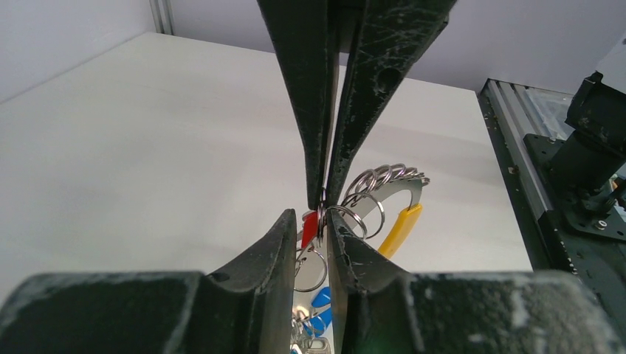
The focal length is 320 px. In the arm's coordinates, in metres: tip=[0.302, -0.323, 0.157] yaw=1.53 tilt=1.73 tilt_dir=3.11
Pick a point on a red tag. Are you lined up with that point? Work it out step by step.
Red tag: at (309, 217)
Spot straight below the gripper: (311, 216)
Gap right in the picture ≈ 0.000 m
Gap up in the picture ≈ 0.006 m
Picture right, in the arm's axes = (cos(yaw), sin(yaw)) = (cos(1.53), sin(1.53)) = (0.041, 0.999)
Picture up, in the arm's axes = (-sin(yaw), cos(yaw)) = (-0.999, 0.041)
Move = gap right * picture right + gap up * picture up = 0.000 * (0.041, 0.999) + 0.006 * (-0.999, 0.041) = (-0.006, 0.000) m
Goal = tip + move = (0.302, -0.323) + (-0.006, 0.000) = (0.296, -0.323) m
Distance to move = sqrt((-0.006)^2 + 0.000^2) = 0.006 m
Lined up (within 0.02 m)? 0.006 < 0.02, so yes
